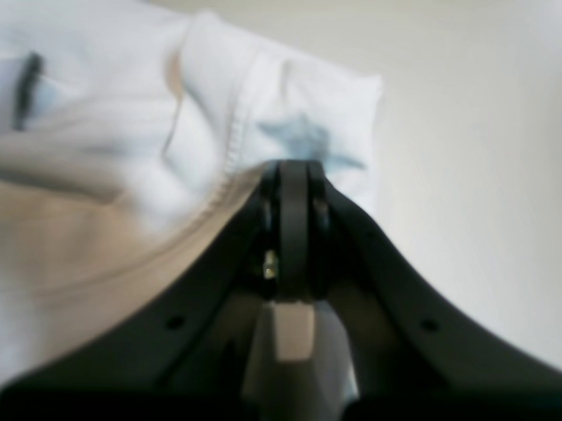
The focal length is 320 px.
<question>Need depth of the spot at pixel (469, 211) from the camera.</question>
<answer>Roughly 13.7 centimeters.</answer>
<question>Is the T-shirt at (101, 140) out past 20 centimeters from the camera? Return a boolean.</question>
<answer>False</answer>
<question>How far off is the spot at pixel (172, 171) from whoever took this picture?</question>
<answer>Roughly 12.5 centimeters.</answer>
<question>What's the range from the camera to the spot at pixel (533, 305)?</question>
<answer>Roughly 12.7 centimeters.</answer>
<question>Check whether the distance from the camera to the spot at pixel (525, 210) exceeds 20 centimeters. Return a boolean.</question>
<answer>False</answer>
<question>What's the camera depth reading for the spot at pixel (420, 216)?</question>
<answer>Roughly 13.5 centimeters.</answer>
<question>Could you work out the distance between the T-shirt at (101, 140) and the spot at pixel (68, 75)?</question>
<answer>Roughly 3.4 centimeters.</answer>
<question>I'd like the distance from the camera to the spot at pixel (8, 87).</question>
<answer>Roughly 13.0 centimeters.</answer>
